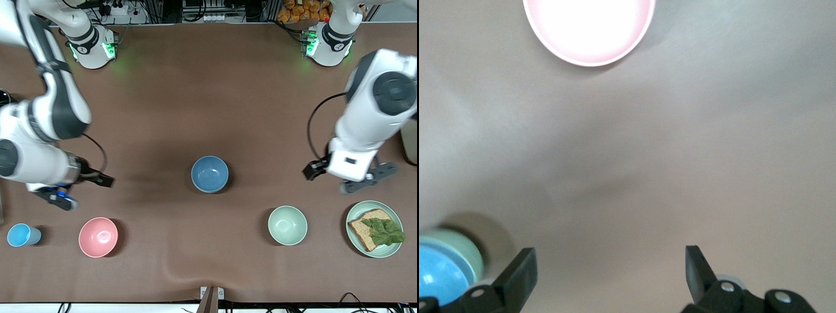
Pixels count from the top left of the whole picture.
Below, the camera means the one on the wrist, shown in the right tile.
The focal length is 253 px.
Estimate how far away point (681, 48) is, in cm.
31.6
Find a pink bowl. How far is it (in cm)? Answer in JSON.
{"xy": [589, 29], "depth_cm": 30.6}
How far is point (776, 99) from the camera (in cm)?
33.2
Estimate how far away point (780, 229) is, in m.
0.398
